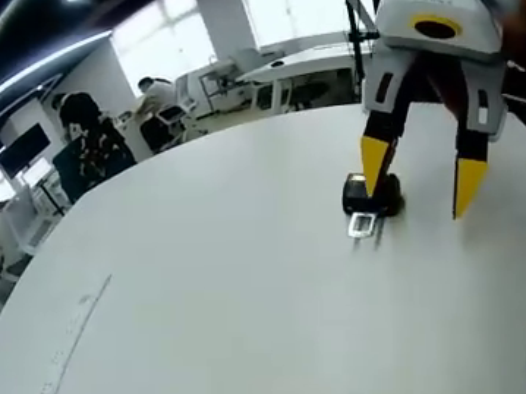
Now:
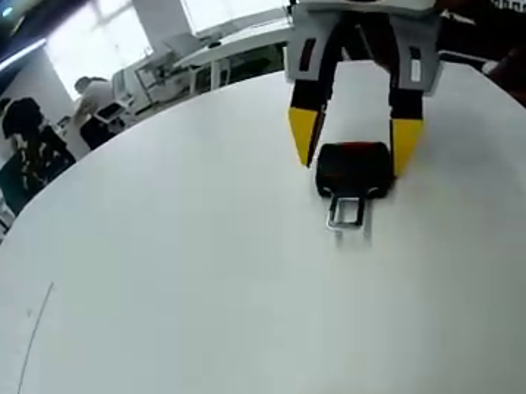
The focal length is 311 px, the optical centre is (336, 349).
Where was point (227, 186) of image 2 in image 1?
[280, 214]
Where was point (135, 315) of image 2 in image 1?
[186, 314]
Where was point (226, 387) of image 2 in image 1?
[255, 384]
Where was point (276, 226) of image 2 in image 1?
[317, 256]
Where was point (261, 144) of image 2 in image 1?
[314, 177]
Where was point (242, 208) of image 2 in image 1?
[290, 236]
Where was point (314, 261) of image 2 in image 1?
[344, 291]
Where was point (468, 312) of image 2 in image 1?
[466, 351]
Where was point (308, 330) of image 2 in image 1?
[330, 348]
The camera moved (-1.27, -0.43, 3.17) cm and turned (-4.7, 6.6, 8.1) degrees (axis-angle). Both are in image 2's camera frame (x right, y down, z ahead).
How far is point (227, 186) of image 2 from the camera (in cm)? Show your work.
In image 1: (280, 214)
Lens distortion: too large to triangulate
Depth: about 22.6 cm
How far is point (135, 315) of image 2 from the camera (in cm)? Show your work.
In image 1: (186, 314)
Lens distortion: too large to triangulate
Depth: about 18.6 cm
